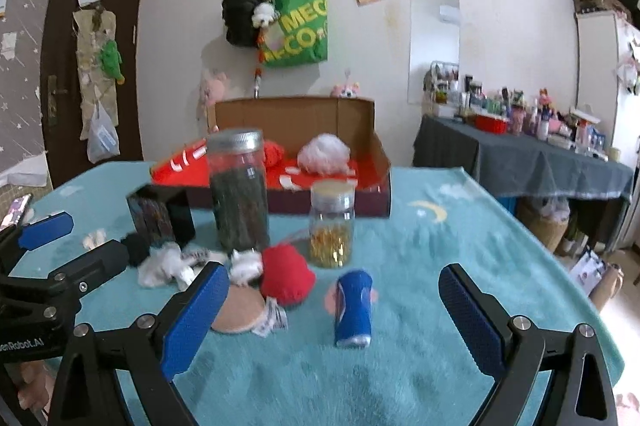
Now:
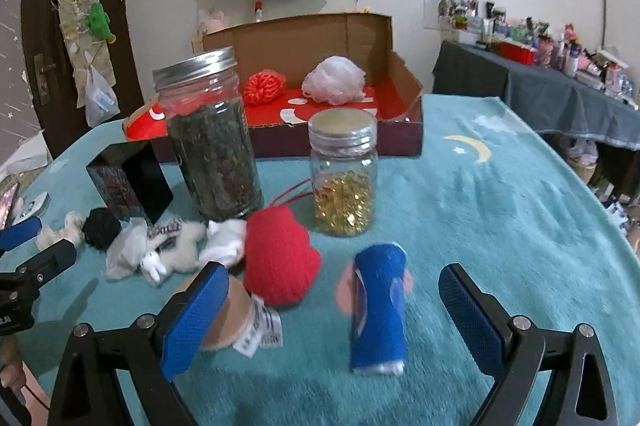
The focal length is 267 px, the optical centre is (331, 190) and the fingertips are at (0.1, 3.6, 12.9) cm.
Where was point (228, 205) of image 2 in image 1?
[247, 241]
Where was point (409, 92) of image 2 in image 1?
[382, 167]
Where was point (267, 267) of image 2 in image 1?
[278, 279]
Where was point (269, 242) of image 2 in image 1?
[280, 263]
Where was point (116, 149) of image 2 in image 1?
[159, 189]
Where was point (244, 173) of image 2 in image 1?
[262, 220]
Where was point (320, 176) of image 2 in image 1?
[315, 225]
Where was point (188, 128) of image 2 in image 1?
[228, 183]
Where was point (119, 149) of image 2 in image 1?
[161, 189]
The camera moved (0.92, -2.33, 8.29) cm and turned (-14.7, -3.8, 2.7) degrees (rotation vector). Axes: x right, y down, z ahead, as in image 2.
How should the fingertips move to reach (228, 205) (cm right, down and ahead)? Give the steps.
In image 1: (247, 241)
Lens distortion: small
Without the rotation = (247, 241) rotated by (14.7, 3.8, -2.7) degrees = (268, 175)
Shift in x = 268 - 228 = 40 px
Pixels from centre = 268 - 331 = -63 px
Depth = (focal length · move right - pixels from centre · move ahead) / shift = (267 · 0.92 - (-63) · 8.29) / 40 = (245.64 - (-522.27)) / 40 = 767.91 / 40 = 19.2 cm
Right of the camera ≈ -7.9 cm
Down from the camera ≈ 1.1 cm
From the fingertips = (right, down, depth) - fingertips = (-7.9, 1.1, 19.2) - (0.1, 3.6, 12.9) = (-8.0, -2.5, 6.3) cm
Would closing now pinch that exact spot? no
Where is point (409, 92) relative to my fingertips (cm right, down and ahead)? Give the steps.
In image 1: (382, 167)
Lens distortion: small
Without the rotation = (382, 167) rotated by (14.7, 3.8, -2.7) degrees = (401, 91)
Shift in x = 401 - 409 = -8 px, too small to triangulate
Estimated depth ≈ 26.8 cm
Right of the camera ≈ 8.5 cm
Down from the camera ≈ -10.8 cm
From the fingertips = (right, down, depth) - fingertips = (8.5, -10.8, 26.8) - (0.1, 3.6, 12.9) = (8.4, -14.4, 13.9) cm
Would closing now pinch that exact spot? no
